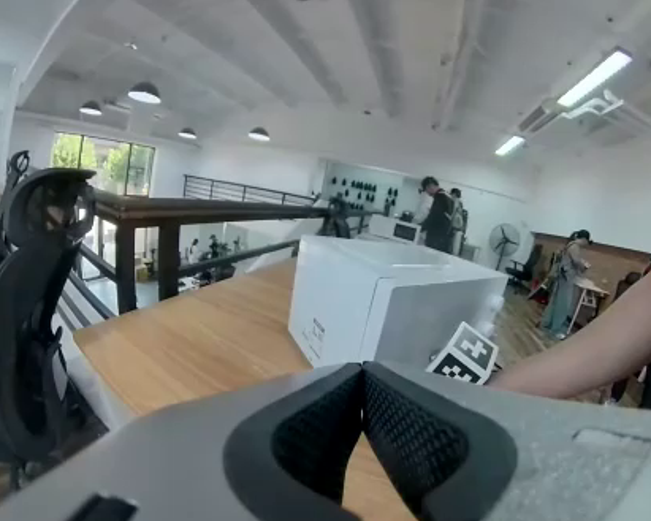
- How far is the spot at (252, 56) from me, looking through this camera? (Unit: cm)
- 370.9 centimeters.
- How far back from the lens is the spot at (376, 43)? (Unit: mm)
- 2758 millimeters.
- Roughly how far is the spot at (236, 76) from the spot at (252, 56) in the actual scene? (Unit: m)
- 0.836 meters.
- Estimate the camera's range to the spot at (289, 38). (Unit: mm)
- 3004 millimeters.
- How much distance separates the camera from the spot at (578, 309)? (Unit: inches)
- 96.4 inches.
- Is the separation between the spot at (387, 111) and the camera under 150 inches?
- No.
